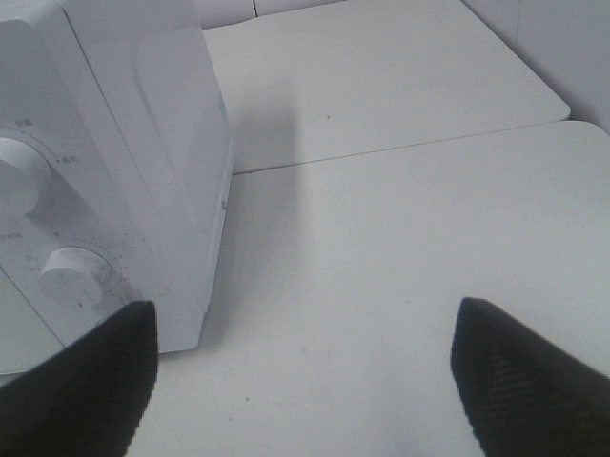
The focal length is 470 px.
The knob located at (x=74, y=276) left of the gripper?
Yep.
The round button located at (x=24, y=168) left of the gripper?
Yep.
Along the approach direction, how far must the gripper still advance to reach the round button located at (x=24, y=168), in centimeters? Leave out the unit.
12.7
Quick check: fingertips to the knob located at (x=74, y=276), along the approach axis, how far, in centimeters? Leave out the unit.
14.6
